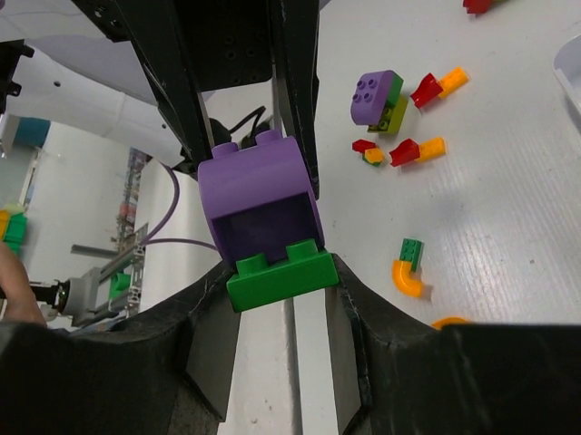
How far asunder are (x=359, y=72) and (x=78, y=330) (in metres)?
1.063

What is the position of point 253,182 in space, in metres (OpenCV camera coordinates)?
(-0.013, -0.010, 0.104)

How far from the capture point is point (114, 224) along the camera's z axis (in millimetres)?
2322

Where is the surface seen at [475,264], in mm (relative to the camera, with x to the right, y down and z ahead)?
(160, 44, 320)

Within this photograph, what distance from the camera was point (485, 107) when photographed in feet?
1.146

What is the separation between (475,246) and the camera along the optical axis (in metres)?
0.323

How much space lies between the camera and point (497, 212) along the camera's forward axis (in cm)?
31.7

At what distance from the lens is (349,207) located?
0.447 metres

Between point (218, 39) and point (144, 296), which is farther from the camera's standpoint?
point (144, 296)

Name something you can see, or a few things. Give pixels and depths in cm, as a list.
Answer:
- green brick (282,276): 10.4 cm

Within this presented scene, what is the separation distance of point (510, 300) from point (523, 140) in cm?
14.2

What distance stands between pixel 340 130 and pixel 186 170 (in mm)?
224

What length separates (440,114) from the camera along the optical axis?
1.259 ft

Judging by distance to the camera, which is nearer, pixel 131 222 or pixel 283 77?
pixel 283 77

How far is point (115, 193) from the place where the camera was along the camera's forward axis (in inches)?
95.18

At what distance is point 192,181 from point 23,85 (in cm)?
45.4

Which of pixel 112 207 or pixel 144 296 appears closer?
pixel 144 296

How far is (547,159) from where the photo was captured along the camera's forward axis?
11.73 inches
